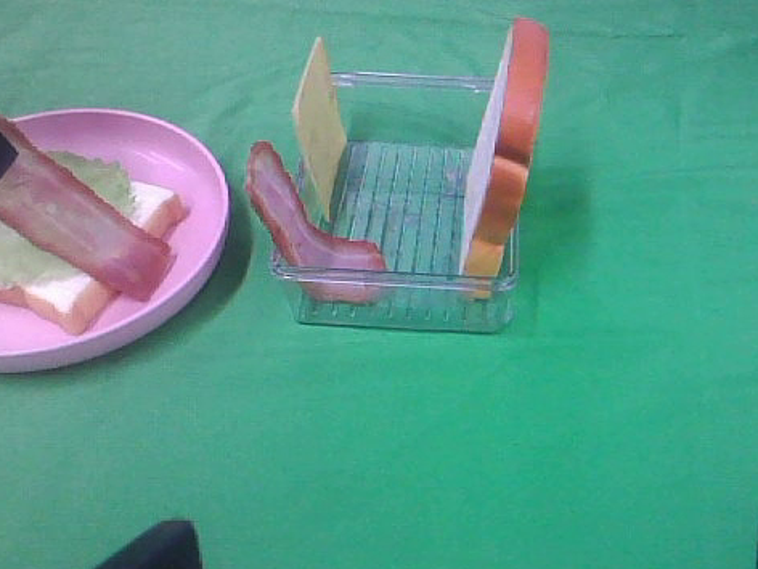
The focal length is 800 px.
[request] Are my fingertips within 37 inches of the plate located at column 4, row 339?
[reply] yes
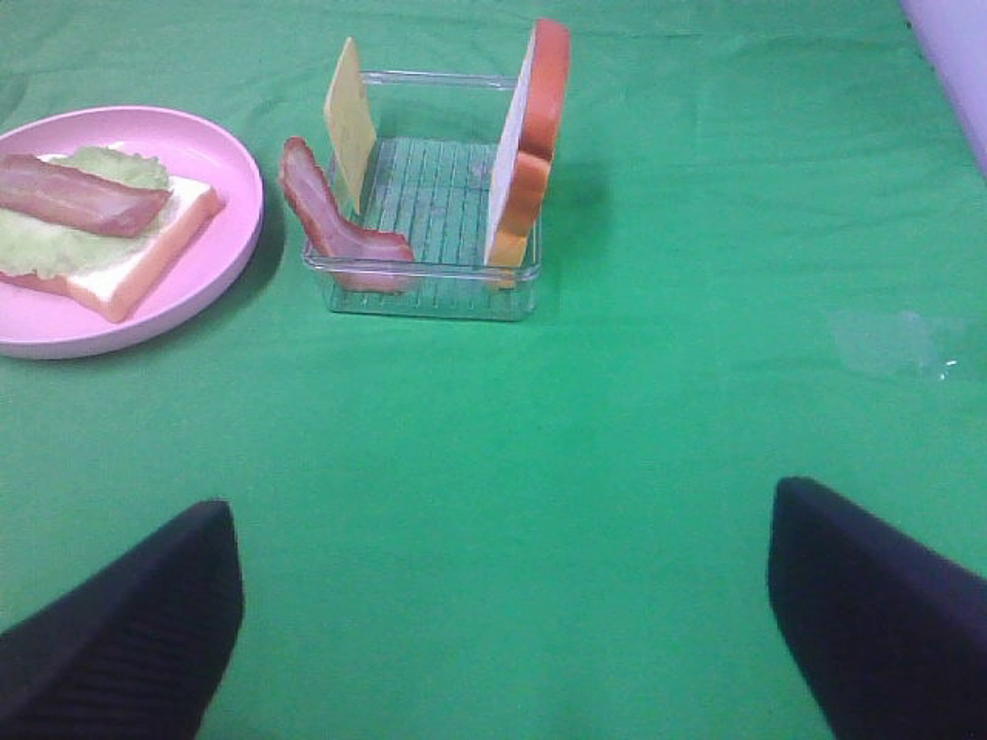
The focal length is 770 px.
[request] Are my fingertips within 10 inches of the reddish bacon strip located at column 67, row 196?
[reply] no
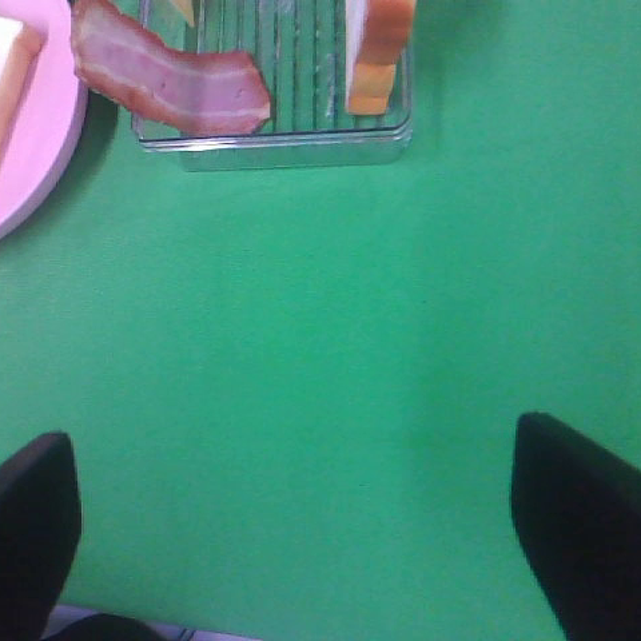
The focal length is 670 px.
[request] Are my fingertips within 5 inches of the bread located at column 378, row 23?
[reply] no
